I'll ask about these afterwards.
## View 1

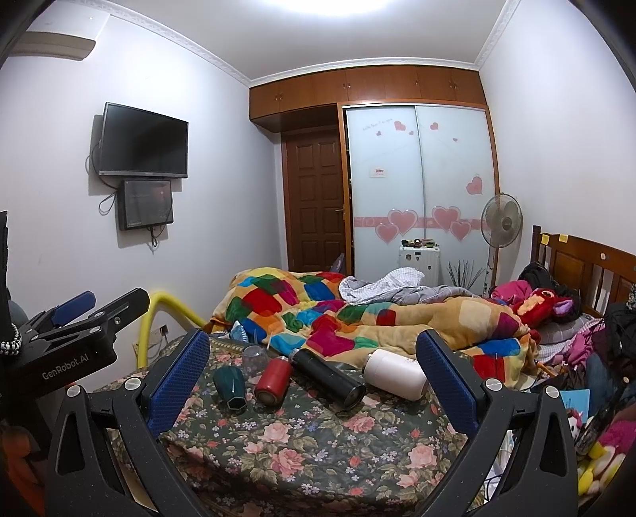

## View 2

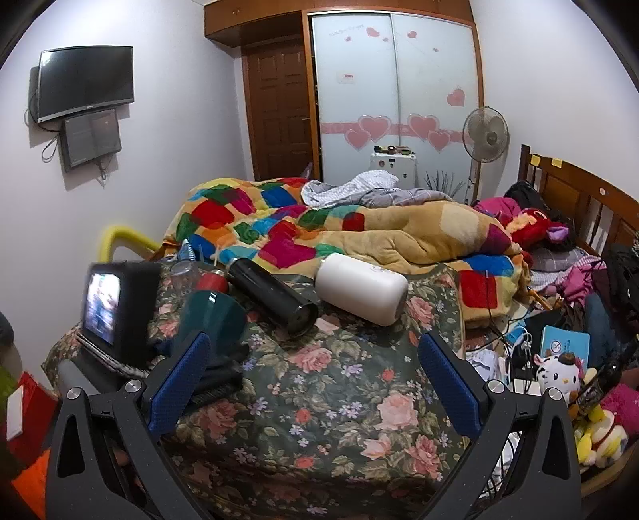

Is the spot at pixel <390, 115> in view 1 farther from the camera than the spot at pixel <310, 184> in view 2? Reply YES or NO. YES
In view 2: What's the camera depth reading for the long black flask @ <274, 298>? 367 millimetres
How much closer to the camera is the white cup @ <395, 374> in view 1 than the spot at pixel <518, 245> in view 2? 186 millimetres
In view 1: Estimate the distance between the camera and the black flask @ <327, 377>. 471 millimetres
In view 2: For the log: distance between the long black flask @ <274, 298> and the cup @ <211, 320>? 160 millimetres
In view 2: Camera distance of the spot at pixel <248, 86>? 2309 millimetres
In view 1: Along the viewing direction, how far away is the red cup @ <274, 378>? 485 millimetres
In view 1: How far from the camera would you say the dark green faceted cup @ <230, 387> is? 455 millimetres
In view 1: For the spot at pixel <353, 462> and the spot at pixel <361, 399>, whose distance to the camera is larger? The spot at pixel <361, 399>
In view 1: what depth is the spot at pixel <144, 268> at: 1294 millimetres
